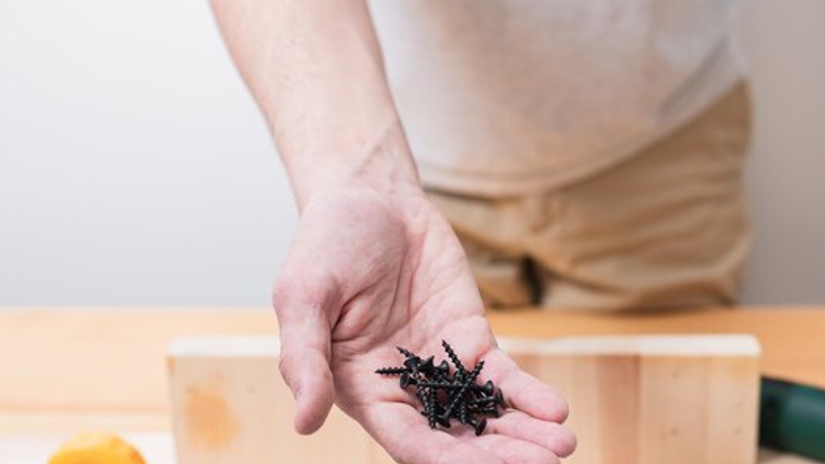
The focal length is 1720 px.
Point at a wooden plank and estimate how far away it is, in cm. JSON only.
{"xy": [586, 372], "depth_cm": 111.0}
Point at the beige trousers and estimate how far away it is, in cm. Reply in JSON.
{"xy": [624, 228], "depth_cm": 143.2}
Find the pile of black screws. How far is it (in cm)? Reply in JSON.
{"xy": [449, 389], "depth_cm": 96.0}
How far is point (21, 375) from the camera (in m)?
1.266
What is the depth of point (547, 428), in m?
0.886
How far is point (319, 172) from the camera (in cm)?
102.8
